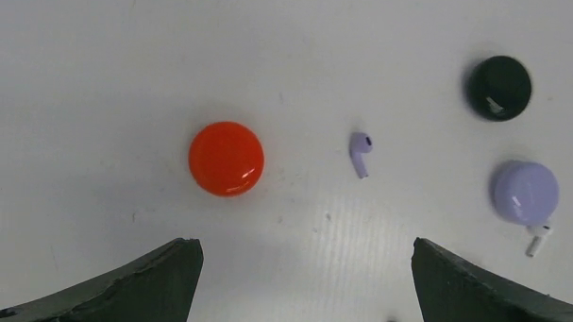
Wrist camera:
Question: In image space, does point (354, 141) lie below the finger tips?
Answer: No.

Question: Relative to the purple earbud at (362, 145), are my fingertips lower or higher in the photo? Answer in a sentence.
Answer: In the photo, the fingertips appear lower than the purple earbud at (362, 145).

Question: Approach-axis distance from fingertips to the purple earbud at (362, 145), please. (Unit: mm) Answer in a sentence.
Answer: Looking down the gripper's axis, the fingertips are behind the purple earbud at (362, 145) by 115 mm.

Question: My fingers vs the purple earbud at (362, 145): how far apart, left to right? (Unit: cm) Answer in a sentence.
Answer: The side offset from the fingertips to the purple earbud at (362, 145) works out to 4.0 cm to the right.

